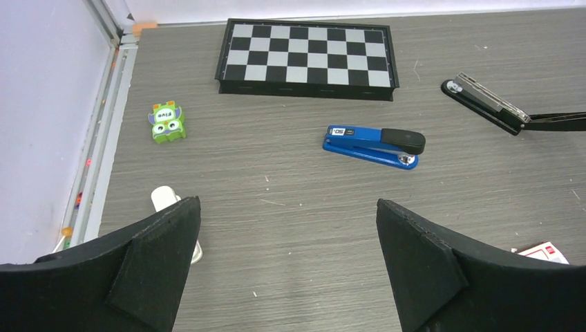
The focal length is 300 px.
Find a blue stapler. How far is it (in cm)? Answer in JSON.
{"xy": [373, 145], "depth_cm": 44.9}
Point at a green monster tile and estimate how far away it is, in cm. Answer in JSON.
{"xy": [167, 122], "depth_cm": 48.7}
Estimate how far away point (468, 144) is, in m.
0.496
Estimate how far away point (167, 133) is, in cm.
47.8
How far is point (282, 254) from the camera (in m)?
0.410
